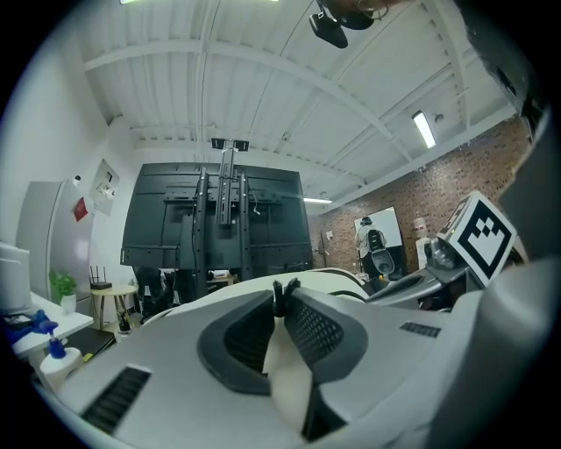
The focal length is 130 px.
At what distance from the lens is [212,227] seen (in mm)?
717

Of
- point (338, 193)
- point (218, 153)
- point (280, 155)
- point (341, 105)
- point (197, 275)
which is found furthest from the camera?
point (338, 193)

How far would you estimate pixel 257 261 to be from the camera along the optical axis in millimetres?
759

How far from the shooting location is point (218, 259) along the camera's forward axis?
2.232 ft

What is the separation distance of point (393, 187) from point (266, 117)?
12.537 ft

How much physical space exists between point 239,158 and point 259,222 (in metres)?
2.09

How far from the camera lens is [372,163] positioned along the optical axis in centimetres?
309.7

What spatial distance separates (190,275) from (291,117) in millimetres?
2744

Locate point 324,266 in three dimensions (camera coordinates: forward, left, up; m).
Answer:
(5.050, -1.832, -1.784)

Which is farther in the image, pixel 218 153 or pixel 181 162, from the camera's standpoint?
pixel 218 153

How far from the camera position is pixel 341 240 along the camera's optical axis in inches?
189.36

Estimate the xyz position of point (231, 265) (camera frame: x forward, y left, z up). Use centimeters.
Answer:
(68.7, 26.2, -23.8)

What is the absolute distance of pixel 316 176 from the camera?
3702 mm

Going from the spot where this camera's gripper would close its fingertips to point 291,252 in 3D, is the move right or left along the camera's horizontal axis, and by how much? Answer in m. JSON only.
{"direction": "right", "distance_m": 0.070}

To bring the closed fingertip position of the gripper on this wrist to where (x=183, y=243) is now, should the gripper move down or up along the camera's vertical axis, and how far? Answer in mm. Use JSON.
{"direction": "down", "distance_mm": 66}

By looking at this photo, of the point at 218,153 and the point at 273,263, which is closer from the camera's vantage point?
the point at 273,263

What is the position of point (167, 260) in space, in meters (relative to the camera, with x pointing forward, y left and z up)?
(0.590, 0.615, -0.215)

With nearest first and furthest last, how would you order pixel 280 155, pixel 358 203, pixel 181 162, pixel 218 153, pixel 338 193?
1. pixel 181 162
2. pixel 218 153
3. pixel 280 155
4. pixel 358 203
5. pixel 338 193

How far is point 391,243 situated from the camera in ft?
8.68

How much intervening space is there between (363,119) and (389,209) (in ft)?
7.09

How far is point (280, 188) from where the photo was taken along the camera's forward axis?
98.8cm

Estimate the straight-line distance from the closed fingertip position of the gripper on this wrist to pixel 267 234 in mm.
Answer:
739

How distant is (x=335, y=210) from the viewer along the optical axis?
202.11 inches

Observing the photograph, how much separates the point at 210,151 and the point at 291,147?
5.134 ft

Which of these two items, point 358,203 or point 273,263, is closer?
point 273,263

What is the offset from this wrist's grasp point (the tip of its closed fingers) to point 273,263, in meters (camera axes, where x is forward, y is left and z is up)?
(0.669, 0.041, -0.197)

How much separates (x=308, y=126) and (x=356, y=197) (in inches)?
128.19
